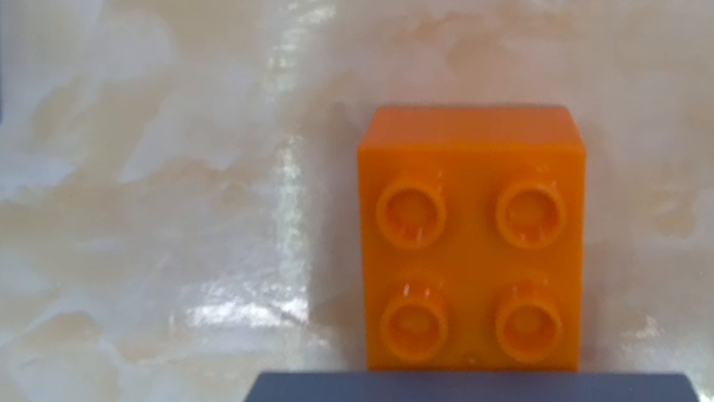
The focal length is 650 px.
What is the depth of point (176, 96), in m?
0.107
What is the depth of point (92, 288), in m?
0.115
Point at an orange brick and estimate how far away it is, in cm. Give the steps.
Location: (469, 176)
Edges: (361, 238), (582, 238)
Span in the image = 582 − 361 = 221 px
Real span ≈ 3.1 cm
Depth = focal length × real span ÷ span in the image = 650 × 3.1 ÷ 221 = 9.1 cm
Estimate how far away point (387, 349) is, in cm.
9.3
